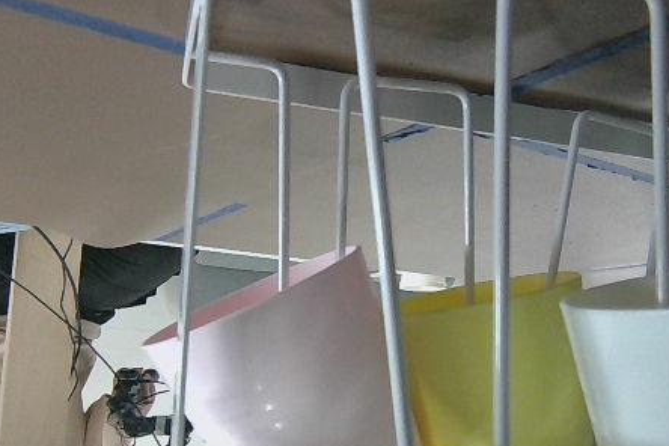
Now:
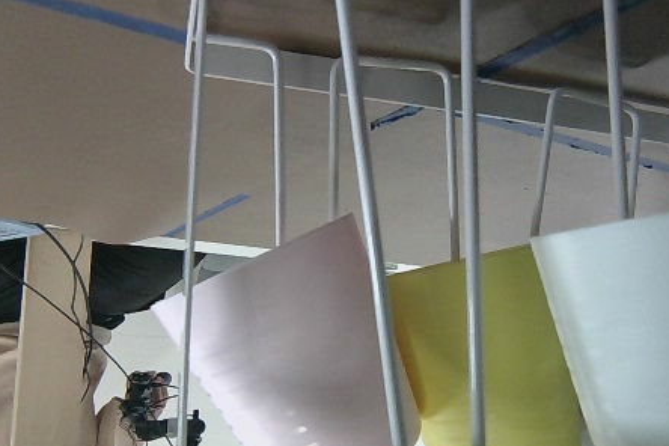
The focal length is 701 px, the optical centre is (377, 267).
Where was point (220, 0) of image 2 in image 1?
[223, 11]
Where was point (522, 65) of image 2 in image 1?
[546, 85]
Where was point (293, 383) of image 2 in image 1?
[294, 436]
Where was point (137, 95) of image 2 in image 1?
[131, 105]
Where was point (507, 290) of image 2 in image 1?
[528, 334]
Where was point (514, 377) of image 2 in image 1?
[533, 428]
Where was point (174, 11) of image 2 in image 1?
[171, 20]
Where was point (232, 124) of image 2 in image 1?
[232, 136]
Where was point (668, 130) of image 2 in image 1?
out of view
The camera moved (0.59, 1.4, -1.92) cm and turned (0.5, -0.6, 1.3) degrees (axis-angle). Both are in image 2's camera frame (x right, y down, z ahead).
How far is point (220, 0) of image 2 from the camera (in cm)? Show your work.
In image 1: (223, 11)
Lens distortion: small
Without the rotation = (223, 11) rotated by (-0.5, 0.6, -1.3) degrees = (225, 22)
Shift in y = 22 − 0 = 22 px
Pixels from centre = 22 − 267 = -245 px
Depth = (focal length × move down − pixels from centre × move ahead) ÷ shift = (701 × 1.4 − (-245) × (-1.92)) ÷ 22 = (981.4 − 470.4) ÷ 22 = 511 ÷ 22 = 23.2 cm
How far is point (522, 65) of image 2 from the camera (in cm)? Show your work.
In image 1: (546, 85)
Lens distortion: small
Without the rotation = (546, 85) rotated by (-0.5, 0.6, -1.3) degrees = (549, 87)
Shift in x = 549 − 522 = 27 px
Pixels from centre = 549 − 377 = 172 px
Depth = (focal length × move right − pixels from centre × move ahead) ÷ shift = (701 × 0.59 − 172 × (-1.92)) ÷ 27 = (413.59 − (-330.24)) ÷ 27 = 743.83 ÷ 27 = 27.5 cm
